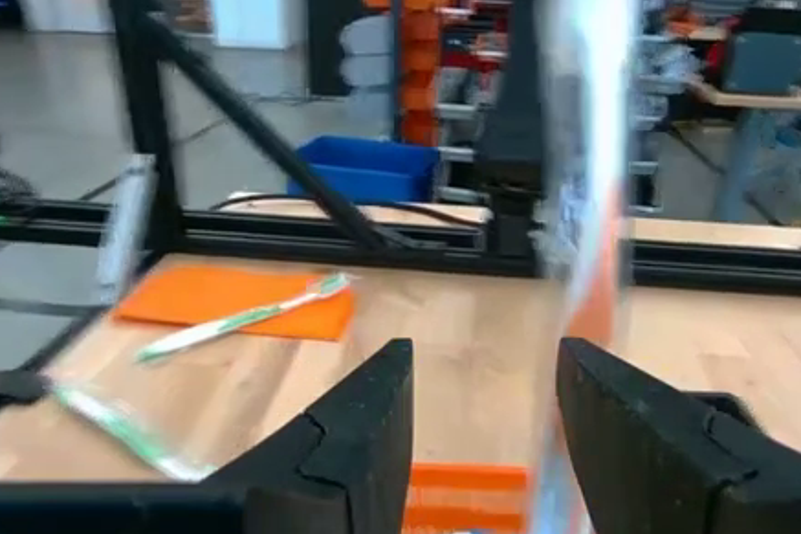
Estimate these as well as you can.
In the frame, is the orange basket at <466, 498> to the right or to the left of the toothbrush at <332, 285>? Format: JSON
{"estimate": "right"}
In this image, which way should the gripper move vertically to get closer to the orange basket at <466, 498>? Answer up or down. Format: JSON
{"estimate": "down"}
Does the toothbrush at <332, 285> need to move down or up in the image so that it reaches the orange basket at <466, 498>? Format: JSON
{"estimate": "down"}
